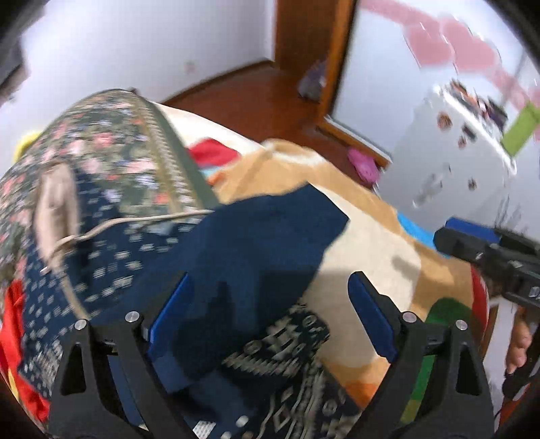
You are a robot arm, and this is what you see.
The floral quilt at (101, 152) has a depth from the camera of 30 cm.
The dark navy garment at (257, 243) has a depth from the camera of 19 cm.
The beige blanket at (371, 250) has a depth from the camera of 21 cm.
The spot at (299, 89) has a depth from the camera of 124 cm.
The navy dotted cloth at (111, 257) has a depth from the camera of 17 cm.
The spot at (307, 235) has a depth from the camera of 21 cm.
